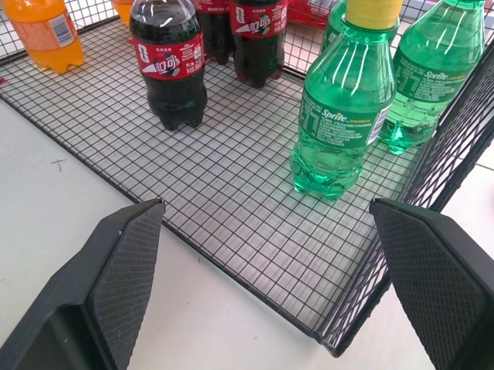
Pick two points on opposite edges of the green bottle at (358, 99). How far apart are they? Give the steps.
Actual size: about 6.2 cm
Edge pixels: (303, 89), (391, 105)
Size in the image = sqrt((391 - 303)^2 + (105 - 89)^2) = 89 px
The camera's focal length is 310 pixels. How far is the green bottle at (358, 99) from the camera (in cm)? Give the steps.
Distance = focal length * actual size / size in the image = 310 * 6.2 / 89 = 21.6 cm
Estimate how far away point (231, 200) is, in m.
0.275
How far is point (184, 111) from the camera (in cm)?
30.9
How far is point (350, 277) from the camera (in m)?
0.231
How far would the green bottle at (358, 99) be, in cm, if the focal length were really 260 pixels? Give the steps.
Distance = focal length * actual size / size in the image = 260 * 6.2 / 89 = 18.1 cm
